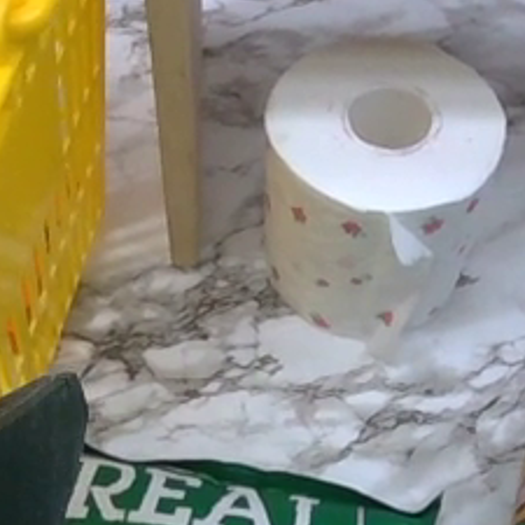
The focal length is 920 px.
1. Measured horizontally, which side edge of the photo is a longer distance from the roll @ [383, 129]: left or right?
A: right B: left
B: left
2. In a top-bottom mirrored copy of this photo, which side shows the roll, right or left?
A: left B: right
B: right
